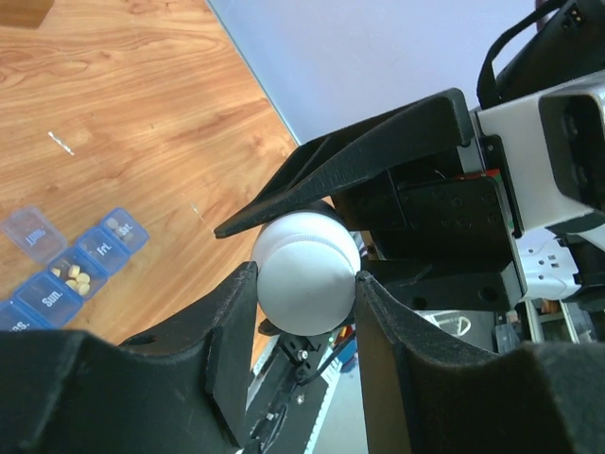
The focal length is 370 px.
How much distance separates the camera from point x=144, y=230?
That's 13.4 inches.

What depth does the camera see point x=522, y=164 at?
About 6.1 inches.

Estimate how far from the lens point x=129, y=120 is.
15.6 inches, roughly.

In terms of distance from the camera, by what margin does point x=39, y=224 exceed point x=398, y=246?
Just about 2.6 inches.

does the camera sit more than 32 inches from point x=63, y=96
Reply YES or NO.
NO

